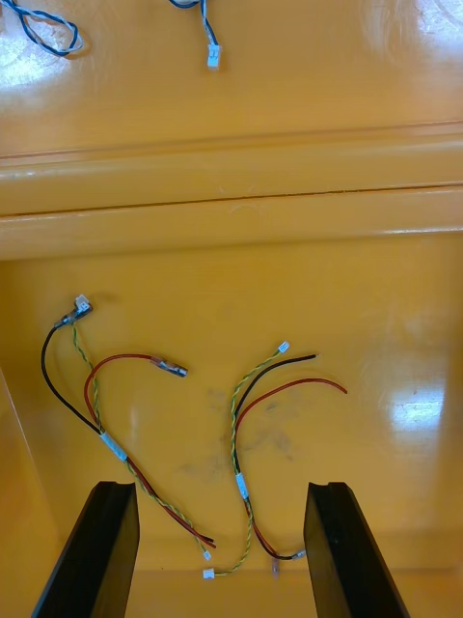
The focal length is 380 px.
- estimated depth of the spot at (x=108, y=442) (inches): 9.5
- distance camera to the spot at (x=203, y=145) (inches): 6.9
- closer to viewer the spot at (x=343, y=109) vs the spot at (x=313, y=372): spot at (x=343, y=109)
